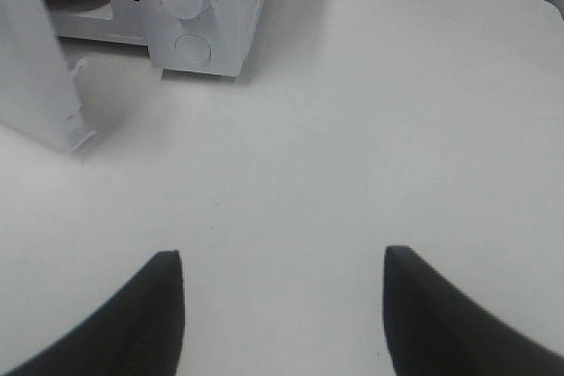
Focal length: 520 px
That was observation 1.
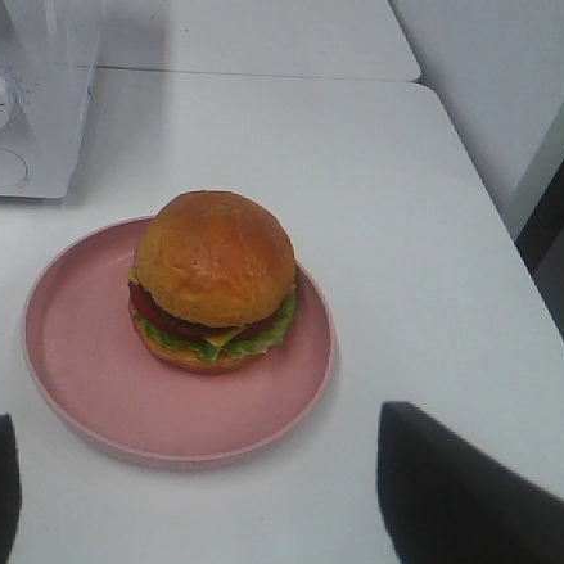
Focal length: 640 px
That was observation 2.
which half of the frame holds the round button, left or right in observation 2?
Left.

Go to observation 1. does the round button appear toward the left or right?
Left.

